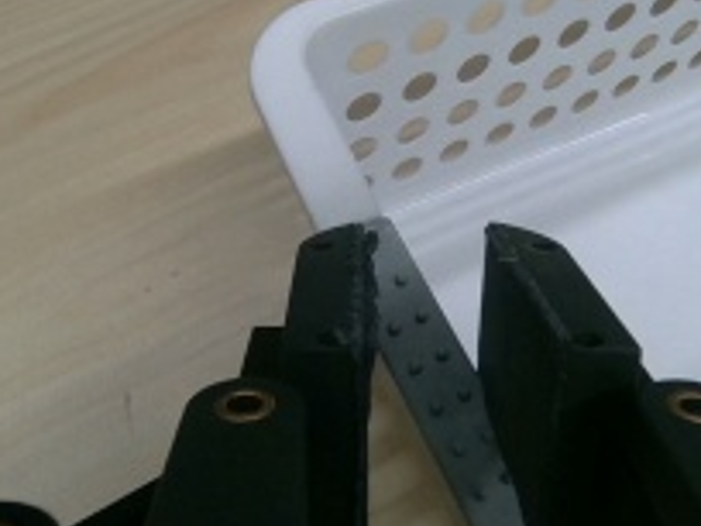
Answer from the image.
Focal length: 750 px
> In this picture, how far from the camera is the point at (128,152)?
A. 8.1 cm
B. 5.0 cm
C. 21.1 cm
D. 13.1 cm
C. 21.1 cm
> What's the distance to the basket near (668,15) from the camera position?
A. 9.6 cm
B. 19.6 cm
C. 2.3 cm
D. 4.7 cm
B. 19.6 cm
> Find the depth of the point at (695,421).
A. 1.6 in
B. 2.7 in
B. 2.7 in
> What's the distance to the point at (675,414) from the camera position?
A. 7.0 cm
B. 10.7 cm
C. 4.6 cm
A. 7.0 cm
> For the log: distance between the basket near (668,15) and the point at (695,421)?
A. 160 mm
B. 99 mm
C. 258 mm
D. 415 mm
A. 160 mm
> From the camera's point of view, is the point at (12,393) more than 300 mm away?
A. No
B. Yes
A. No
